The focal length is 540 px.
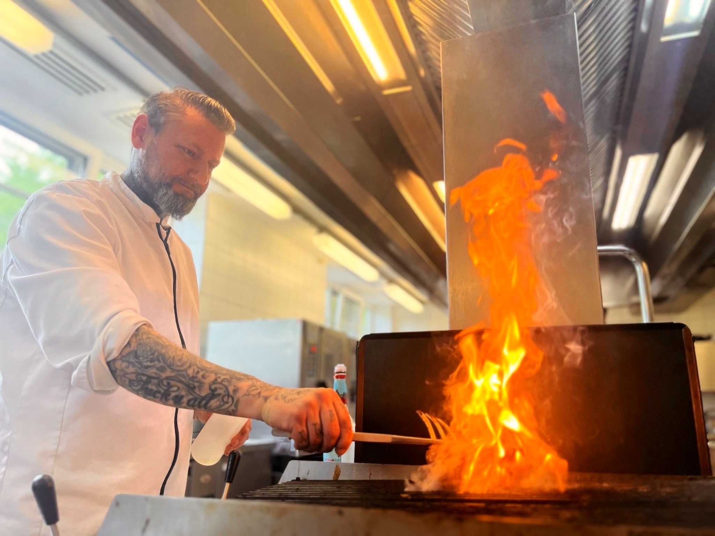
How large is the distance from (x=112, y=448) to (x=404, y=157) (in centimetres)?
223

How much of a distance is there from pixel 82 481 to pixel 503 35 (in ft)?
5.62

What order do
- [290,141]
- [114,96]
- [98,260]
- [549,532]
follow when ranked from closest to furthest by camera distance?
[549,532]
[98,260]
[290,141]
[114,96]

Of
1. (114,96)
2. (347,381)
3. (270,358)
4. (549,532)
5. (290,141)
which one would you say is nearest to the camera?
(549,532)

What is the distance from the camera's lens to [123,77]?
122 inches

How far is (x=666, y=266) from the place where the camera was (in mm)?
4594

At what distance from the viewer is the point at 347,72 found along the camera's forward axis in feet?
7.36

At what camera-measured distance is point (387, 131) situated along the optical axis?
2.74 meters

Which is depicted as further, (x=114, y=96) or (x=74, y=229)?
(x=114, y=96)

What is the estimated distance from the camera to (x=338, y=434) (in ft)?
2.96

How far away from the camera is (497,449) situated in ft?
3.89

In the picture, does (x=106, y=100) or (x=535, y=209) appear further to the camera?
(x=106, y=100)

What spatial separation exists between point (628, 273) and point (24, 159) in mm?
5750

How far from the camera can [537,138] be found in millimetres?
1649

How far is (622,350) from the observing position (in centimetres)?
133

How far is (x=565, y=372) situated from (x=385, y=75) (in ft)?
4.66

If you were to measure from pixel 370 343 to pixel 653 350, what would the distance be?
2.41ft

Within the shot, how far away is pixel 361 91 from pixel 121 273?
1469 millimetres

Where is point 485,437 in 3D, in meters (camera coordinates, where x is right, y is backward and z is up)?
(0.30, -1.25, -0.39)

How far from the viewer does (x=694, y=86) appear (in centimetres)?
254

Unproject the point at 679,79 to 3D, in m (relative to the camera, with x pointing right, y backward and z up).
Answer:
(1.36, -2.28, 0.80)

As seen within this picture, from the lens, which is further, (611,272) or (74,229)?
(611,272)

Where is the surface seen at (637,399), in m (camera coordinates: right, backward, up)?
(0.67, -1.29, -0.32)
